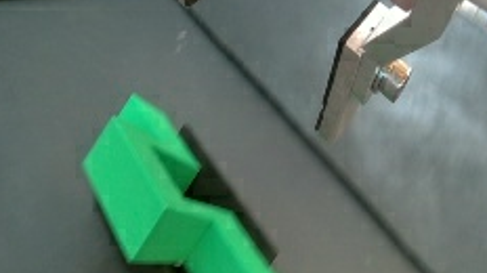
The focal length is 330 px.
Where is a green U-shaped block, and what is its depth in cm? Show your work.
Pixel: (139, 169)
Endpoints: (127, 260), (205, 206)
Apparent size = sqrt((205 - 127)^2 + (260 - 206)^2) = 95 px
True size ≈ 5.6 cm
Depth = focal length * true size / apparent size = 330 * 5.6 / 95 = 19.5 cm
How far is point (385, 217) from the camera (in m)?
0.343
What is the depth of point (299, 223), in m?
0.317
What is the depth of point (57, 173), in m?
0.278
